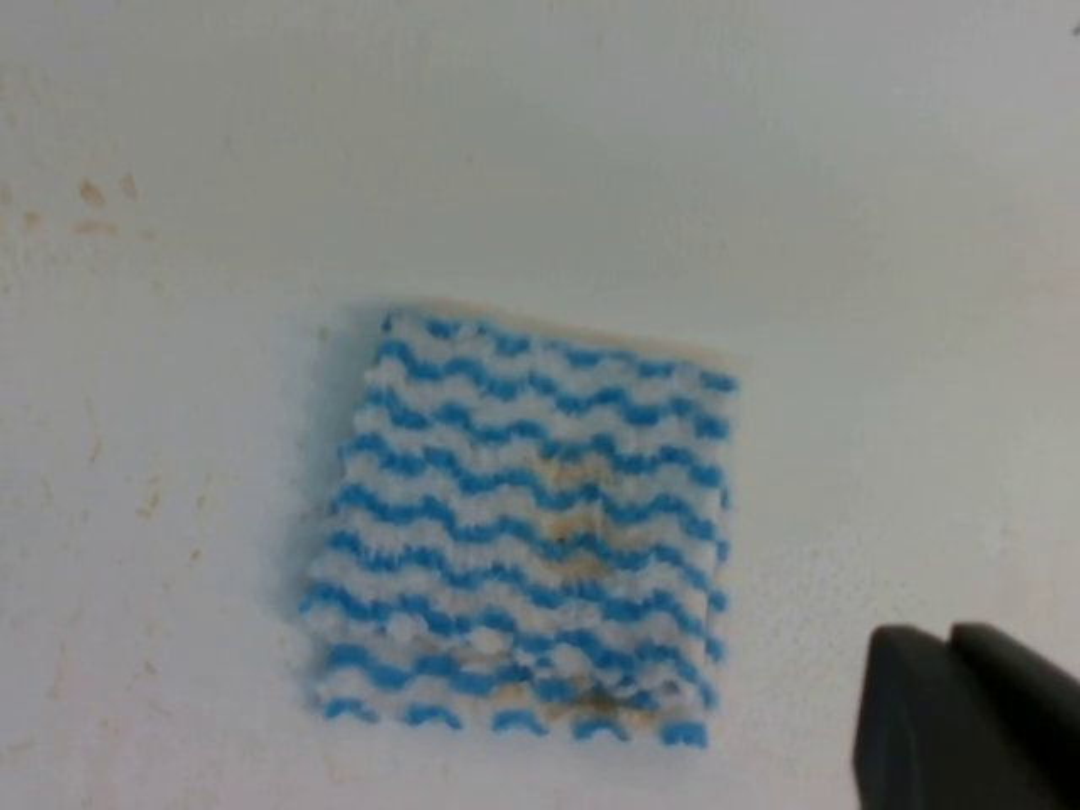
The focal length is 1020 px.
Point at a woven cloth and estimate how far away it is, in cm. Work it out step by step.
Position in the image: (525, 532)
Edge pixels: (326, 510), (728, 542)
Size in pixels = sqrt((728 - 326)^2 + (542 - 510)^2) = 403 px
True size ≈ 11.3 cm
Distance from the camera = focal length * true size / size in pixels = 1020 * 11.3 / 403 = 28.6 cm
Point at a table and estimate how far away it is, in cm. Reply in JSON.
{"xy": [878, 203], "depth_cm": 35.3}
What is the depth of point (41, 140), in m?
0.317
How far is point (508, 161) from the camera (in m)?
0.339
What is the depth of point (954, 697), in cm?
9.4
